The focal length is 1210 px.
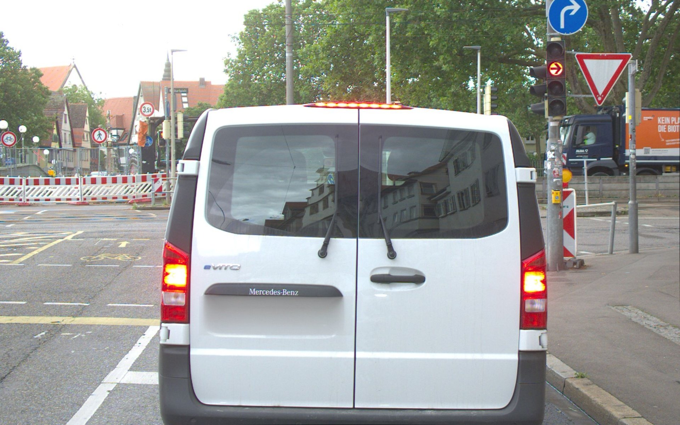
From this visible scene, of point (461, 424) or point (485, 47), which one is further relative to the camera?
point (485, 47)

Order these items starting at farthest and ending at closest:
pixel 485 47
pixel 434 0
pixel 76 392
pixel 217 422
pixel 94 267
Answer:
pixel 485 47 > pixel 434 0 > pixel 94 267 > pixel 76 392 > pixel 217 422

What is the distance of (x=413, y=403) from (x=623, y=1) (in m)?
39.8

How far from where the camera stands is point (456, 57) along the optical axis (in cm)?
4235

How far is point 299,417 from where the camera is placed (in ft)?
18.0

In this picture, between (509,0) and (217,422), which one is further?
(509,0)

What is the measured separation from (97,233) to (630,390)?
63.7ft

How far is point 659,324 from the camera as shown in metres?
12.1

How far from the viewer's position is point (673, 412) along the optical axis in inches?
299

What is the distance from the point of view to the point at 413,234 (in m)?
5.49

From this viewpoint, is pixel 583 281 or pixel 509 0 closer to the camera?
pixel 583 281

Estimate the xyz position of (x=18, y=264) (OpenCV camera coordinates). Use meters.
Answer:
(-4.73, 0.83, 17.99)

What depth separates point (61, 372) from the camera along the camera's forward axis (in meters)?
9.29

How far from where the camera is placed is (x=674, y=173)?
1769 inches

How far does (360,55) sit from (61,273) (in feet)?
107

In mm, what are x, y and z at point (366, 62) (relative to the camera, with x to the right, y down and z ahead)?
(1128, -5726, 47975)

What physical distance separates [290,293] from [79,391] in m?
3.52

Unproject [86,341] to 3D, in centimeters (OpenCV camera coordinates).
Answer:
(-223, 118, 1082)

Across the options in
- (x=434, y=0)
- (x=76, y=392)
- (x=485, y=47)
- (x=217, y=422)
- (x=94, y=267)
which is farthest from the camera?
(x=485, y=47)

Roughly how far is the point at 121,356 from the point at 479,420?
17.1ft

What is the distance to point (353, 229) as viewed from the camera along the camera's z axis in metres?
5.43

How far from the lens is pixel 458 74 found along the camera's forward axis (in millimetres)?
49988

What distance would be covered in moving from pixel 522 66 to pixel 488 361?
44367 millimetres
